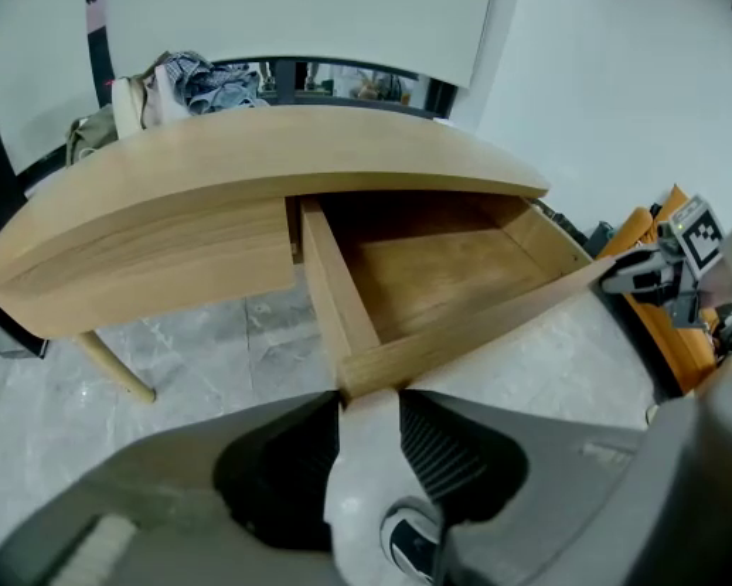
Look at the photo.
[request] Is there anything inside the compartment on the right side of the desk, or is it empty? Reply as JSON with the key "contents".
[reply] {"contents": "empty"}
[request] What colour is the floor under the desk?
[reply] Grey
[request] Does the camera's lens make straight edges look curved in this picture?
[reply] Yes, noticeably curved
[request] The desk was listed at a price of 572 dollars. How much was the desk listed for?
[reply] 572 dollars
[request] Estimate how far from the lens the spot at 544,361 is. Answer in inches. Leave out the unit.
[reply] 22.5
